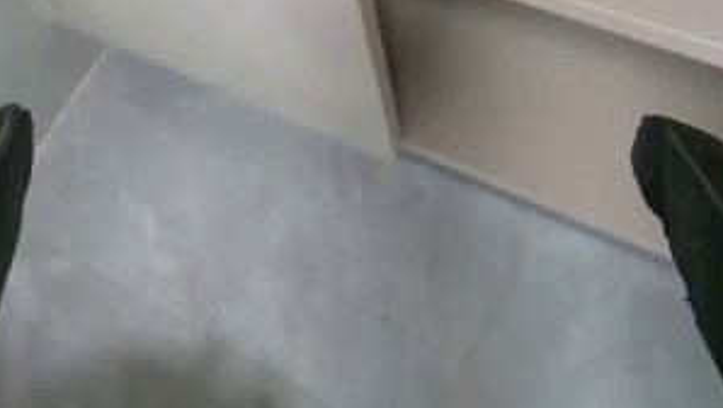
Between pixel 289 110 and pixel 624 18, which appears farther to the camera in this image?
pixel 289 110

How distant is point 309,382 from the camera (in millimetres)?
789

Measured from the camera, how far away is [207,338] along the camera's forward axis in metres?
0.82

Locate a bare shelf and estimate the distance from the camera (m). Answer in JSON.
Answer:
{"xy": [673, 8], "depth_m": 0.426}

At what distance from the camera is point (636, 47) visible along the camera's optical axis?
71.6cm

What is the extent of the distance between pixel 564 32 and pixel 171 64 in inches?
15.00

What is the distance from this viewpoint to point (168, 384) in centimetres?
80.9

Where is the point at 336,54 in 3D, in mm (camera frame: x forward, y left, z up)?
(581, 20, 110)

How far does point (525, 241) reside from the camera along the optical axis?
802mm

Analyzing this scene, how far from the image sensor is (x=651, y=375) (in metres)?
0.75

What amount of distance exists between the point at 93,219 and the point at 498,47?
0.48 meters

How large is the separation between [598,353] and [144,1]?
514 mm

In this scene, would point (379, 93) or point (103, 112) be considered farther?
point (103, 112)

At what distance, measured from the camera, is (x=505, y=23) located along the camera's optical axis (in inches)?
29.13

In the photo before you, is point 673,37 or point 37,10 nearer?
point 673,37

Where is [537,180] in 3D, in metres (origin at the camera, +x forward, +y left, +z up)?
(0.692, -0.146, 0.021)

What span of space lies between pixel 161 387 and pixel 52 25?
0.41 m

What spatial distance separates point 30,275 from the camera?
0.87 meters
